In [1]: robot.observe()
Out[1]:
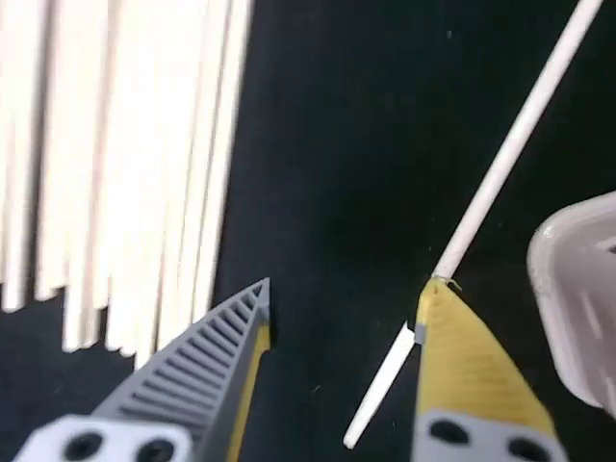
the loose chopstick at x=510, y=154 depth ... 138 mm.
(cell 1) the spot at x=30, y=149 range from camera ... 148 mm.
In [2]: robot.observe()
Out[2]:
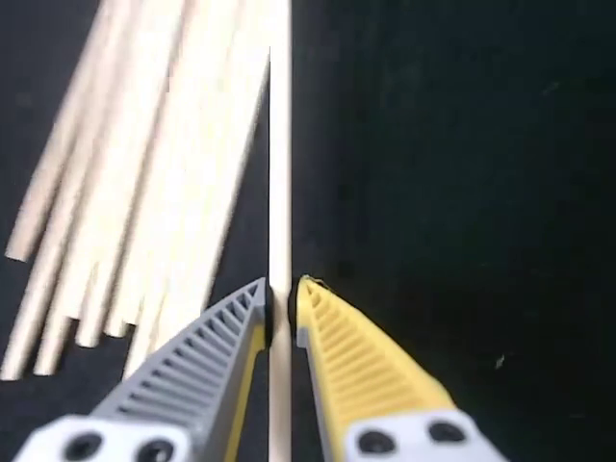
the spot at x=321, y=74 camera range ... 156 mm.
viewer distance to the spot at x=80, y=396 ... 160 mm.
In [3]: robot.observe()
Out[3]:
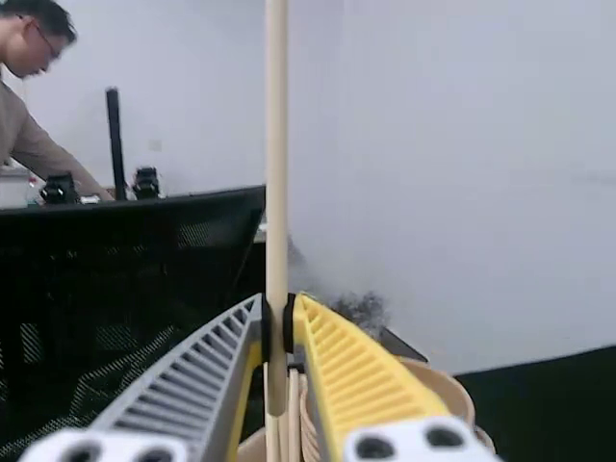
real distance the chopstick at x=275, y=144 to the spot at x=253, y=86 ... 1521 mm.
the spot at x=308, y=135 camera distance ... 1519 mm.
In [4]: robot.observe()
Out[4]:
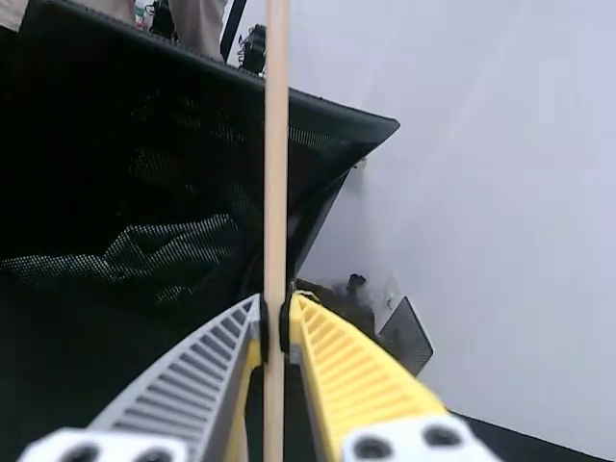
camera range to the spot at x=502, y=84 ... 1152 mm.
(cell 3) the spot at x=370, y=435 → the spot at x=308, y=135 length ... 1486 mm.
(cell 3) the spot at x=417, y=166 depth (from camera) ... 1105 mm.
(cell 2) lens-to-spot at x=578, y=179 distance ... 138 mm.
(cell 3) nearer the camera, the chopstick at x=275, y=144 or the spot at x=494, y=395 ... The chopstick at x=275, y=144.
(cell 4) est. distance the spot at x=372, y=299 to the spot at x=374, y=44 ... 798 mm.
